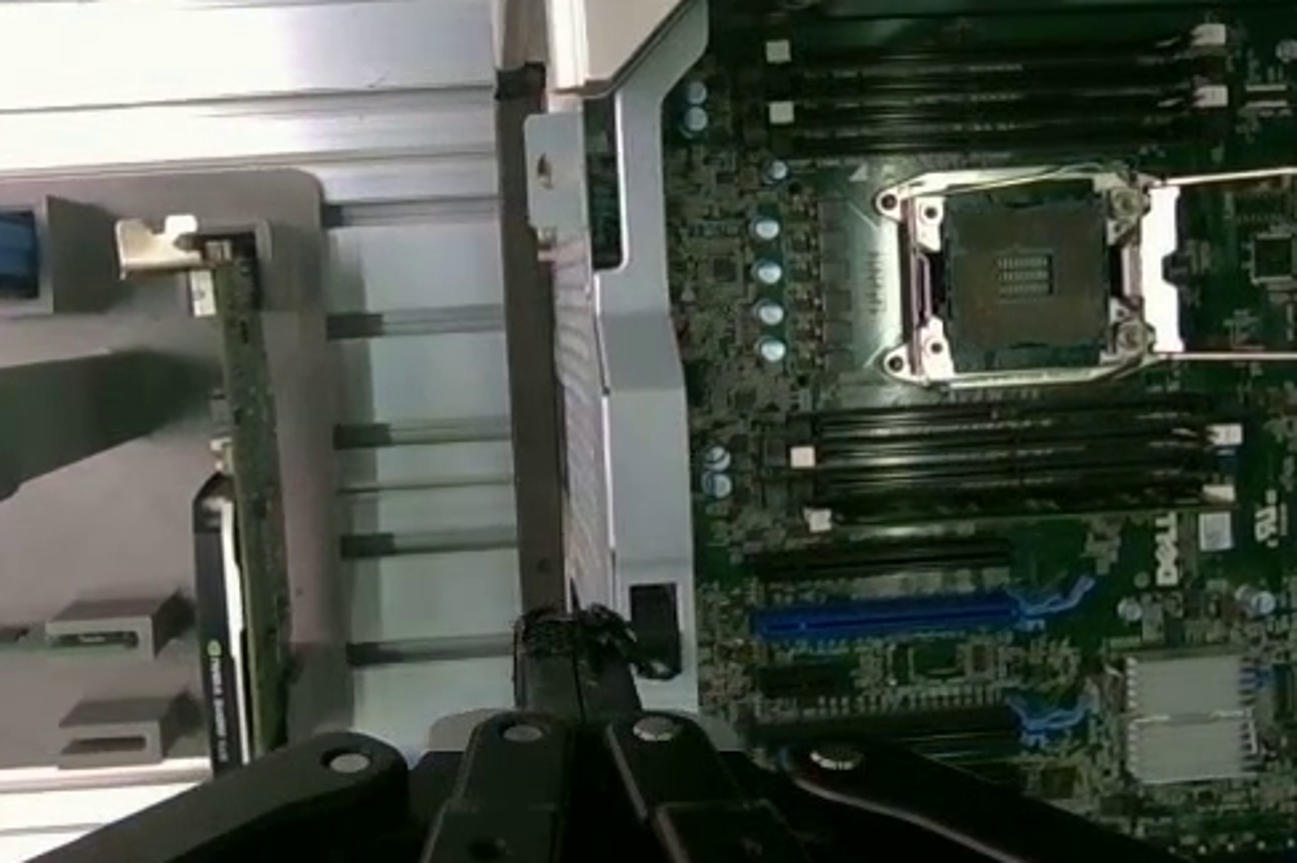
Query: Tell me how far into the scene the CPU socket sits, measured from the camera. I need it in centimeters. Tell me briefly.
Result: Looks like 36.1 cm.
Query: check: width of the CPU socket < 12 cm? Reply YES or NO.
Result: YES
